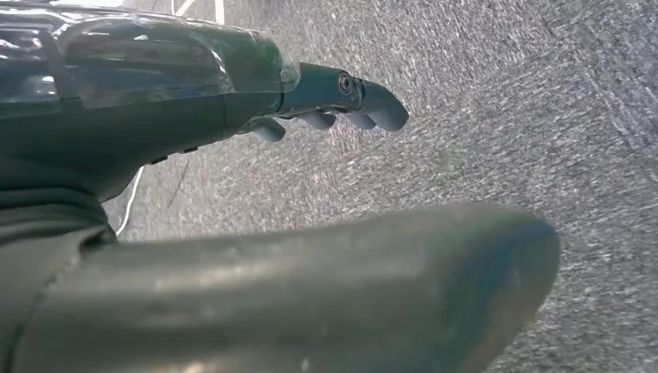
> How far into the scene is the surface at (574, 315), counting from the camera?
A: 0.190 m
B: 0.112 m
A
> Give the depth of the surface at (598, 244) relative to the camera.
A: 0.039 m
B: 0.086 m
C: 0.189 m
C
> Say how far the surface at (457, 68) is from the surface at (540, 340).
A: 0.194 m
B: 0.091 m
A
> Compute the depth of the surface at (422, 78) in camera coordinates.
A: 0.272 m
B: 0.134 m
A
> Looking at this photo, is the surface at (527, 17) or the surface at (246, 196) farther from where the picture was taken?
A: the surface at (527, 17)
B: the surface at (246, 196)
B
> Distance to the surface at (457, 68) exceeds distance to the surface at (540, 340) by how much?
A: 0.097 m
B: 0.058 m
B
